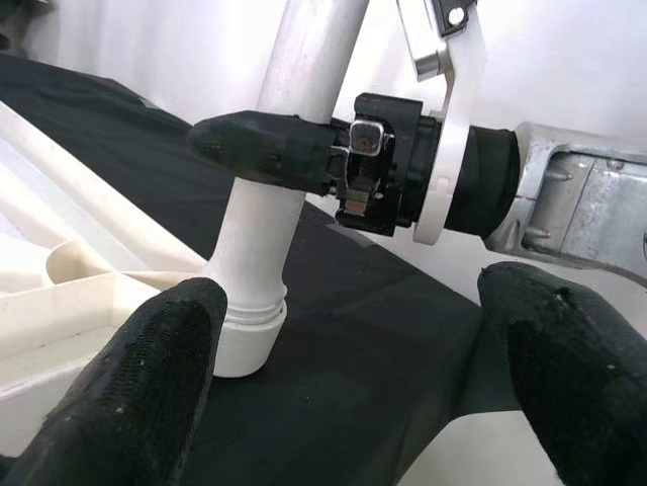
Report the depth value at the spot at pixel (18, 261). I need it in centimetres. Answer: 22.3
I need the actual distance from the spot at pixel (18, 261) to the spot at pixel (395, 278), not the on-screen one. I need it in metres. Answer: 0.332
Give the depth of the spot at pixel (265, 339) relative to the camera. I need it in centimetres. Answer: 24.0
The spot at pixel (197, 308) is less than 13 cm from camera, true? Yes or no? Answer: yes
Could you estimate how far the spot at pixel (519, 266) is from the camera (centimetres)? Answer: 9.6
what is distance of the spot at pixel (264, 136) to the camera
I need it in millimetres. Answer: 164
